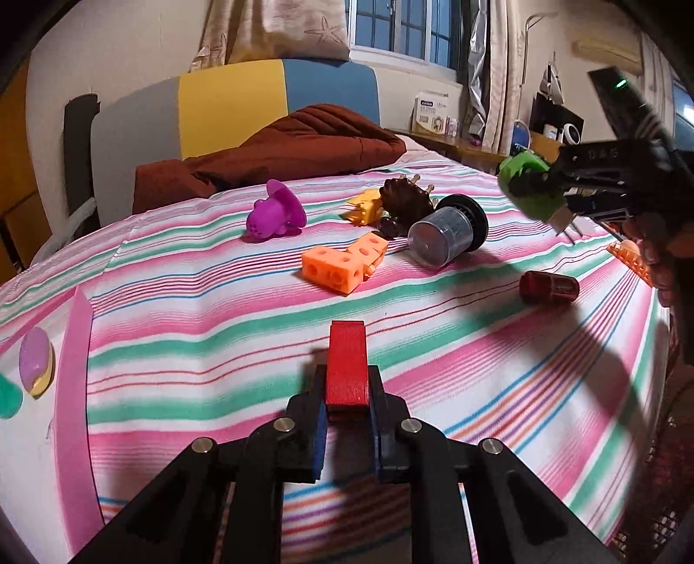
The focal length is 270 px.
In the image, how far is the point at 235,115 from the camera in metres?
0.670

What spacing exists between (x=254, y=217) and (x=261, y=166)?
20.6 cm

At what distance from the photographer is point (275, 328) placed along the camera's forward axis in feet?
0.507

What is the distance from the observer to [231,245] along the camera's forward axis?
0.229 m

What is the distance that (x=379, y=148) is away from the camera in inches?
15.70

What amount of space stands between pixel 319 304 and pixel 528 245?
0.928 ft

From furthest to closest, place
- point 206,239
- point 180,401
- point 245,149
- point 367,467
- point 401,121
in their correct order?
point 401,121 > point 245,149 > point 206,239 > point 180,401 > point 367,467

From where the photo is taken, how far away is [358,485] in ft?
0.294

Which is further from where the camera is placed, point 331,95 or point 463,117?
point 463,117

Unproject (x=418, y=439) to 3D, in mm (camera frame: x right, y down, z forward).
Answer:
(22, 40, 69)

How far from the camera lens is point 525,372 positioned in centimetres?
13.2

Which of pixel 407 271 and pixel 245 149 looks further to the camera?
pixel 245 149

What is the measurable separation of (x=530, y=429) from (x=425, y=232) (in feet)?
0.529

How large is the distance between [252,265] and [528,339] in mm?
217

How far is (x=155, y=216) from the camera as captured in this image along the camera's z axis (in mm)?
298

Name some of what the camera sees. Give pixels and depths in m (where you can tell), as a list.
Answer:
- red block (346,360): 0.102 m
- purple strainer-like toy (273,213): 0.221 m
- pink strip (76,382)
- striped bedspread (434,339): 0.153 m
- brown blanket (278,156): 0.367 m
- dark red cylinder (549,286): 0.174 m

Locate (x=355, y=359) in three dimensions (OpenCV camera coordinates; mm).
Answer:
(4, 22, 103)

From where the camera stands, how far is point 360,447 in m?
0.103
